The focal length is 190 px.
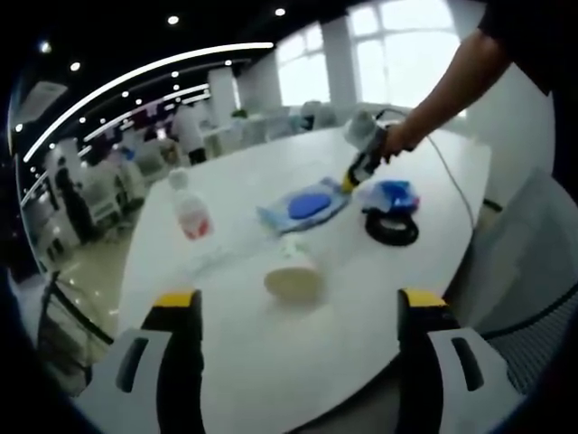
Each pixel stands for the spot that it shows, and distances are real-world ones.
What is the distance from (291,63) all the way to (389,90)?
251.0 centimetres

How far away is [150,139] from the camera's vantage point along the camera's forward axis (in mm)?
1821

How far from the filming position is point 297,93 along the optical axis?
368.8 centimetres

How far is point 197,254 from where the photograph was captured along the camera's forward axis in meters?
0.35

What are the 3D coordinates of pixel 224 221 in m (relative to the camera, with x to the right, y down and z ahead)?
(-0.176, 0.022, 0.444)

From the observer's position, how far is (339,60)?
95.90 inches

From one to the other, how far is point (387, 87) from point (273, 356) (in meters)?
3.06

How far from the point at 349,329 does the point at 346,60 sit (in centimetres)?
349.7

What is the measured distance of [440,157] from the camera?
68.7cm

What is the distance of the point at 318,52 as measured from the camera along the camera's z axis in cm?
272.3

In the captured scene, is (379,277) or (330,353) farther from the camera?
(379,277)

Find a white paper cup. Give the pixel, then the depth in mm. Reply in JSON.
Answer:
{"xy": [293, 276], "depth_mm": 228}

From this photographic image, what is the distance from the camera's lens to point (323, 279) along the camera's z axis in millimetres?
276

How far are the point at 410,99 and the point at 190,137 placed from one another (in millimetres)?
3073

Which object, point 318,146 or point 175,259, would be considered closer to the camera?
point 175,259

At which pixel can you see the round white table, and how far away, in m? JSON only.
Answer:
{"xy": [271, 362], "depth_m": 0.174}

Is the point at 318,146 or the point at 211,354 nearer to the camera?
the point at 211,354

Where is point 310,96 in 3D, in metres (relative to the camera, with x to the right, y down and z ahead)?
(0.280, -2.421, 3.465)

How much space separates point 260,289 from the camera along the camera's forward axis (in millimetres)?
272
